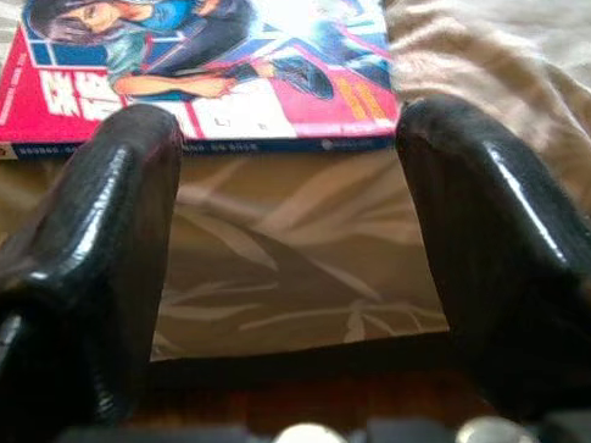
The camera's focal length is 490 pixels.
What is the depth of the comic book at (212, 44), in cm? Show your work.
True size ≈ 21.2 cm
Opposite edges: (11, 50), (386, 40)
Size in pixels = √((386 - 11)² + (50 - 40)²) = 375 px
Distance = focal length × true size / size in pixels = 490 × 21.2 / 375 = 27.7 cm
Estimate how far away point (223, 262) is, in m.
0.26
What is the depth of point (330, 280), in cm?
26.9
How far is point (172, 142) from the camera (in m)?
0.09
